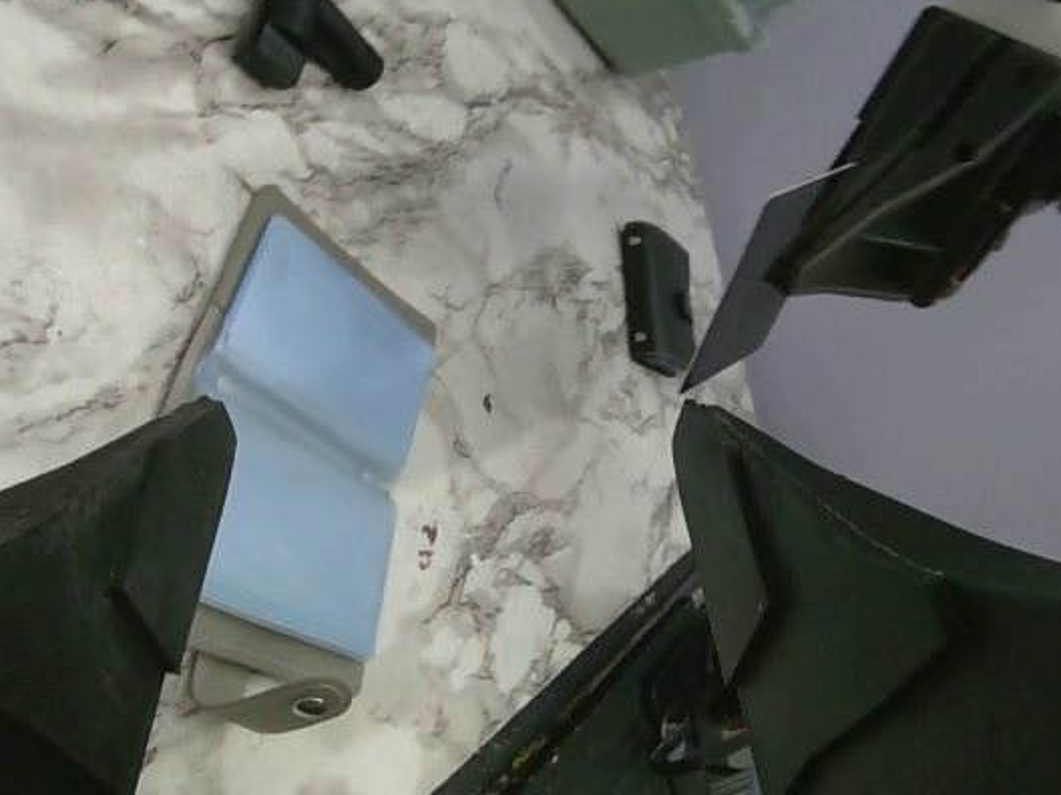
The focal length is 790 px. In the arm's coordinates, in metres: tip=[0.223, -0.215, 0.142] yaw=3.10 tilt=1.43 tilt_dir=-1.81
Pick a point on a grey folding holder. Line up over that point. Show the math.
Grey folding holder: pixel (236, 655)
Where the gripper would land: (84, 510)
Gap right in the picture ≈ 0.054 m
Gap up in the picture ≈ -0.035 m
Picture right, in the arm's axes = (cos(yaw), sin(yaw)) = (cos(3.10), sin(3.10)) = (-0.999, 0.042)
Picture up, in the arm's axes = (-sin(yaw), cos(yaw)) = (-0.042, -0.999)
Move = gap right · picture right + gap up · picture up = 0.054 · (-0.999, 0.042) + (-0.035) · (-0.042, -0.999) = (-0.052, 0.037) m
Goal = tip + move = (0.223, -0.215) + (-0.052, 0.037) = (0.171, -0.178) m
Length of the move = √((-0.052)² + 0.037²) = 0.064 m
Lined up before the move (within 0.02 m)? 0.064 ≥ 0.02, so no
